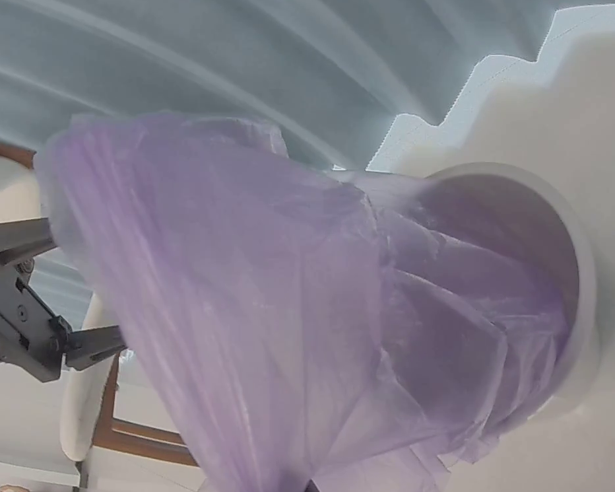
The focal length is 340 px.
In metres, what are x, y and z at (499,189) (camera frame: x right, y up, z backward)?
(0.149, 0.047, -0.252)

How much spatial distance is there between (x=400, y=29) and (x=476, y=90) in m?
0.20

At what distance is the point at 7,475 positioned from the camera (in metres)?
2.12

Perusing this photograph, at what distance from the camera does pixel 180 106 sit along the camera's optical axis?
64.2cm

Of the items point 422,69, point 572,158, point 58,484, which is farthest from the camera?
point 58,484

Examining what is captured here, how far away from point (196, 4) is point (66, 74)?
0.969 ft

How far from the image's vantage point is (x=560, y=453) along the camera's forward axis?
0.29m

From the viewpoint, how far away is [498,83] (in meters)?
0.58

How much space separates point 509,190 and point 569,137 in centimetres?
32.6

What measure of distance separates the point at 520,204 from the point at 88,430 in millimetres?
518

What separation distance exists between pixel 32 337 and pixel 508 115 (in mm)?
698

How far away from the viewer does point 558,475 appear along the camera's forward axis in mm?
279

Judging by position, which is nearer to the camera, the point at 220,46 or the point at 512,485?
the point at 512,485

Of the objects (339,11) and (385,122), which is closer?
(339,11)

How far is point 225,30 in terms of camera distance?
20.42 inches

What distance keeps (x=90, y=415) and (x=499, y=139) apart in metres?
0.73

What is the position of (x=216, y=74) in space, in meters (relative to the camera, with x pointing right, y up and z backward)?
(-0.145, 0.288, -0.542)

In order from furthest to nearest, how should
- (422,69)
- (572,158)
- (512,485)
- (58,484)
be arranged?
(58,484) → (422,69) → (572,158) → (512,485)

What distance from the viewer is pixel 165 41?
0.49 metres

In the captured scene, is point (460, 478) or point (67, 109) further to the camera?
point (67, 109)

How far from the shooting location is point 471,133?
0.59 m

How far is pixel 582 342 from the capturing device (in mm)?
161

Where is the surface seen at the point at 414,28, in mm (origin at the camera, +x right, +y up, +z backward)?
(178, 363, -523)
